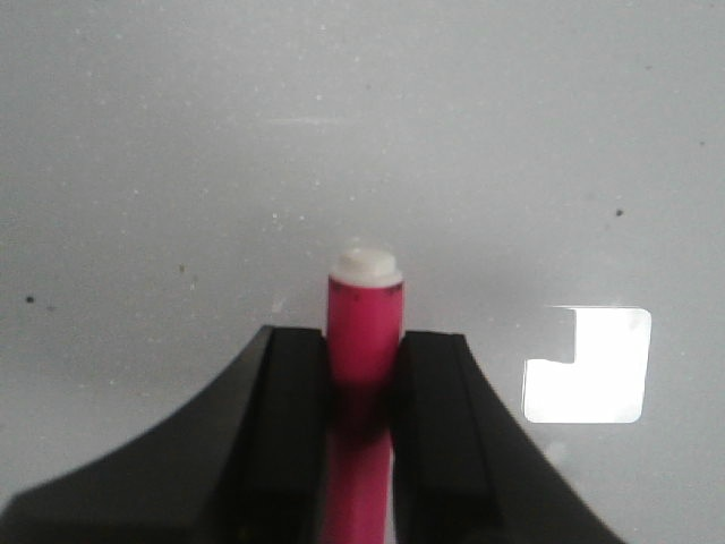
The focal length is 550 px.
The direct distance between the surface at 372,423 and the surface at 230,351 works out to 3.9 cm.
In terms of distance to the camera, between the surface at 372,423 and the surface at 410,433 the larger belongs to the surface at 372,423.
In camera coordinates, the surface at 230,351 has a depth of 13.0 cm.
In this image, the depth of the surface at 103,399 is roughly 13.2 cm.
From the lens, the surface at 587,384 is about 13.3 cm away.
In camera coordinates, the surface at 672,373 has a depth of 13.3 cm.
